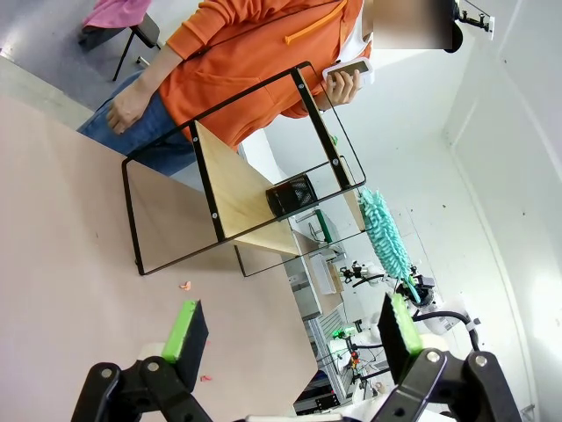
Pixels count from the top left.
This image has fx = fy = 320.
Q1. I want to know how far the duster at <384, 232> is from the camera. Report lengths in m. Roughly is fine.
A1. Estimated at 0.8 m.

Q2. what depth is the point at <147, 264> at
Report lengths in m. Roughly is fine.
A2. Depth: 0.5 m.

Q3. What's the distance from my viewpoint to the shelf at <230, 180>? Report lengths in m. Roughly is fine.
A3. 0.5 m or so.

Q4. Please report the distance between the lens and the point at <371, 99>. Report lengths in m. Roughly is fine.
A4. Maybe 2.3 m.

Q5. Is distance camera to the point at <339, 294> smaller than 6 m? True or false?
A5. True.

